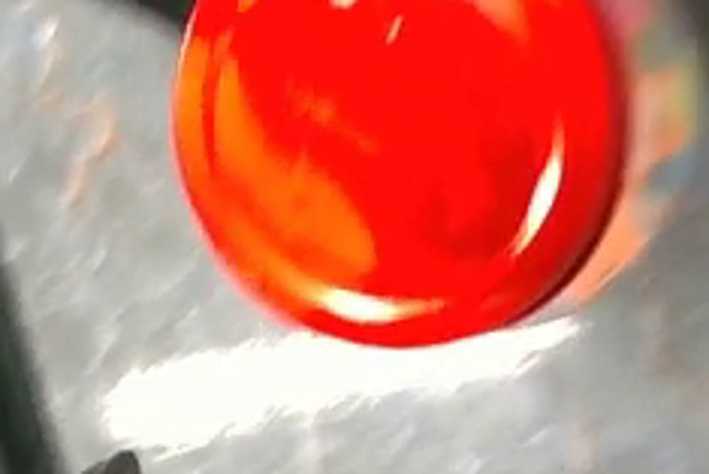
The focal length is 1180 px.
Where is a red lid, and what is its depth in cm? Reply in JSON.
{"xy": [399, 101], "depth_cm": 15.5}
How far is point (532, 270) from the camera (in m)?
0.154
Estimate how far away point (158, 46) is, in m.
0.298
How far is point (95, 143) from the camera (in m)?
0.307
